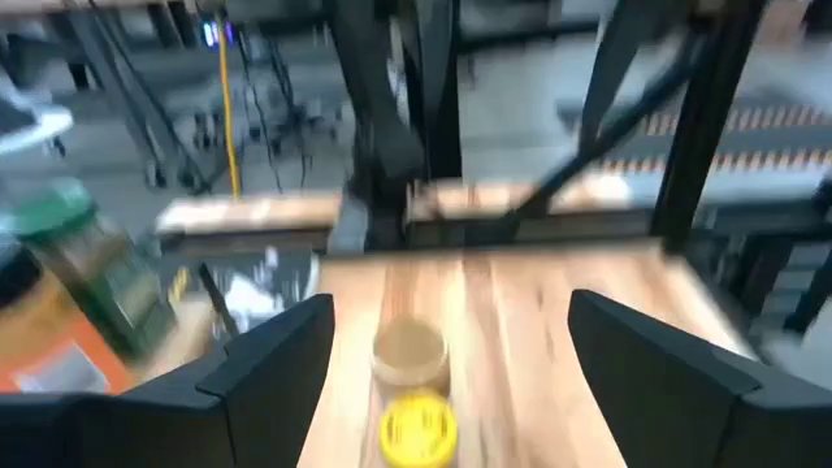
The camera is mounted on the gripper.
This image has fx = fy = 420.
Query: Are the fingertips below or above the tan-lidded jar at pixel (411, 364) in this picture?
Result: above
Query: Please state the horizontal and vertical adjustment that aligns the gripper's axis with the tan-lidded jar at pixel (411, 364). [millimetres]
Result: left: 16 millimetres; down: 126 millimetres
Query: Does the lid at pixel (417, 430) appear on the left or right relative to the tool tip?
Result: left
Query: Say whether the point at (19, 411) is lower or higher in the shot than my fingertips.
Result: lower
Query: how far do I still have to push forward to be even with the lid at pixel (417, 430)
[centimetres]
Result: approx. 10.2 centimetres
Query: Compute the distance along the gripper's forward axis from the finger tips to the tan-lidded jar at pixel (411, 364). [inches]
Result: approx. 5.8 inches
